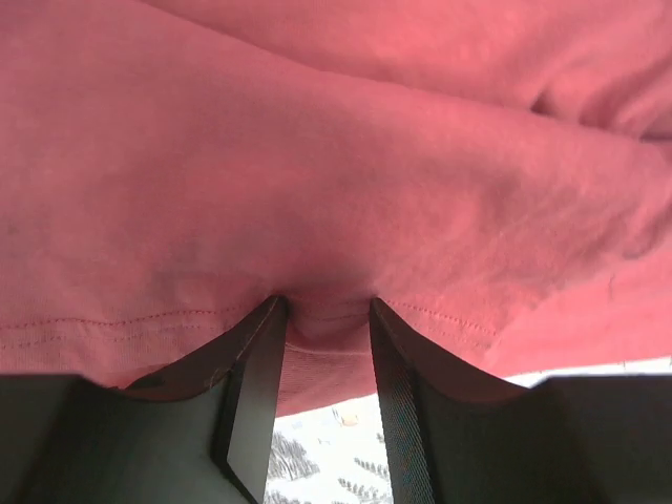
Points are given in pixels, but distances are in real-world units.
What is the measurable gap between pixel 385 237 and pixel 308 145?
0.123 ft

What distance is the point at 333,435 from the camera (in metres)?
0.195

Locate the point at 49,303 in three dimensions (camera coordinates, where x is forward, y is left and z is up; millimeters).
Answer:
(135, 92, -16)

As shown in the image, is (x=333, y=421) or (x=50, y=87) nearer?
(x=50, y=87)

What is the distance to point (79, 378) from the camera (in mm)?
36

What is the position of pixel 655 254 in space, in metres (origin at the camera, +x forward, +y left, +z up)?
(0.157, -0.126, 0.000)

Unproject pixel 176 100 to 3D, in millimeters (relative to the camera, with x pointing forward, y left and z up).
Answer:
(112, 41, 43)

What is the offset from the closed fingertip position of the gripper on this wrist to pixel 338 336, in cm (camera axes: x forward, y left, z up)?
(0.5, -0.5, -1.2)

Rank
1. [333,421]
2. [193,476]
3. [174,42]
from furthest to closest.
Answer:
[333,421] → [174,42] → [193,476]

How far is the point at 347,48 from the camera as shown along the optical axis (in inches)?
4.50

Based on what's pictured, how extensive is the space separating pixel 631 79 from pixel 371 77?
0.082 metres

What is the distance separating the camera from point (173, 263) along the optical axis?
133mm

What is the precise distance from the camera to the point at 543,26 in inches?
4.60

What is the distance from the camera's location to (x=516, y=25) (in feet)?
0.381

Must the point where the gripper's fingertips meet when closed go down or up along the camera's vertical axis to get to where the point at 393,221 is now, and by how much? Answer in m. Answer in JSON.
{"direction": "up", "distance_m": 0.029}

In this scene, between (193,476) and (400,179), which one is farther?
(400,179)

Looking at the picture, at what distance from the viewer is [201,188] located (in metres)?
0.123

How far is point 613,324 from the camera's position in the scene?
17.7 cm

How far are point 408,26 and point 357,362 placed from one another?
11.6 centimetres

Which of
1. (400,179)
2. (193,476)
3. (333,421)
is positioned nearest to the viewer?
(193,476)

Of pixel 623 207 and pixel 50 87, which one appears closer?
pixel 50 87

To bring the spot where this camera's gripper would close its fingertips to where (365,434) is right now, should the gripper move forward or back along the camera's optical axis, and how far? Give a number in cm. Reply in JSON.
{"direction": "forward", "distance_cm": 4.8}

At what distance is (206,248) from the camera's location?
0.427ft

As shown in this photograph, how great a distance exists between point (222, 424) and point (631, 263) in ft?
0.535

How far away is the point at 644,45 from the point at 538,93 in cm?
3.2

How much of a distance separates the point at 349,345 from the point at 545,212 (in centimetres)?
8.4

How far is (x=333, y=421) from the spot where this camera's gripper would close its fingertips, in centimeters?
7.2
